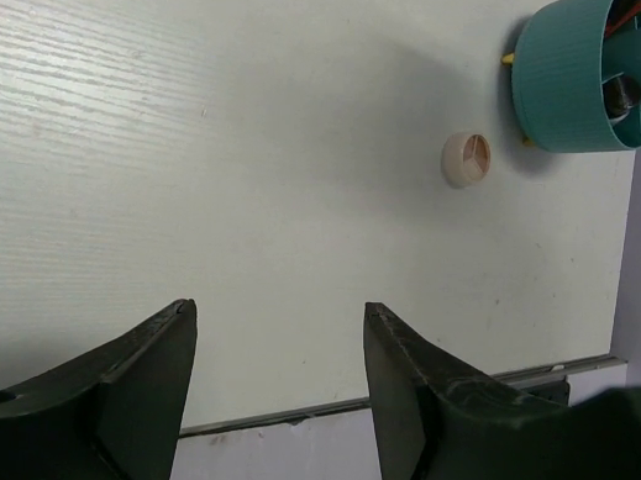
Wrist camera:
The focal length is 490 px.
The camera depth at the red-black pencil @ (639,5) is 42.3 cm.
Measured point to point, the short black tube @ (616,95) and the point at (340,47) are 23.5 cm apart.
Checking the point at (208,355) against the short black tube @ (616,95), the one with less depth is the point at (208,355).
The distance between the lens and the point at (184,381) is 13.0 cm.
A string stretched from the point at (184,381) to the red-black pencil @ (639,5) would measure 48.3 cm.
Measured point to point, the point at (321,84) and the point at (22,311) are 24.2 cm apart.
Of the point at (321,84) and the point at (469,384), the camera is closer to the point at (469,384).
